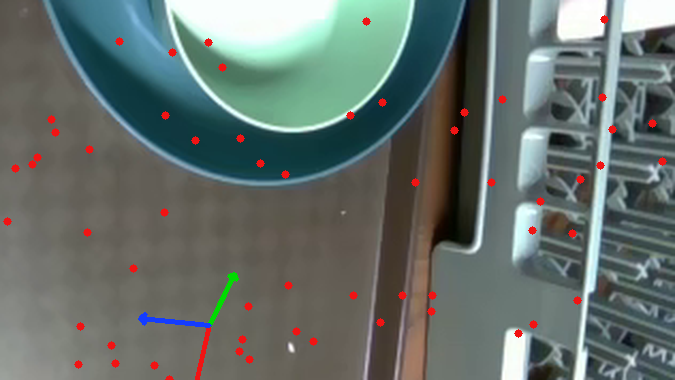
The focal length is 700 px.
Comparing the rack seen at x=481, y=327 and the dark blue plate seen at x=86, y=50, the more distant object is the rack.
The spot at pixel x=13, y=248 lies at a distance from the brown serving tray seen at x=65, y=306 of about 1.4 in.
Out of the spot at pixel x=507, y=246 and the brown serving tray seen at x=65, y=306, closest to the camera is the brown serving tray seen at x=65, y=306.
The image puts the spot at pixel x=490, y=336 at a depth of 15.7 in.
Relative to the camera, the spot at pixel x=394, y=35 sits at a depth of 12.5 in.
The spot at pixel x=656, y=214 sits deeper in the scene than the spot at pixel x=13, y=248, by 9.3 in.
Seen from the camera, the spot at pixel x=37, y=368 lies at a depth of 11.6 in.
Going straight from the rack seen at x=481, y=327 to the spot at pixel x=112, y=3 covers 10.4 in.
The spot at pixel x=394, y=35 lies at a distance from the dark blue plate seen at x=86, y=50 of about 5.3 in.
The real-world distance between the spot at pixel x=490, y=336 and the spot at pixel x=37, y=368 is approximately 9.5 in.
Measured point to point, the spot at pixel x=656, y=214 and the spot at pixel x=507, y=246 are 7.4 in apart.
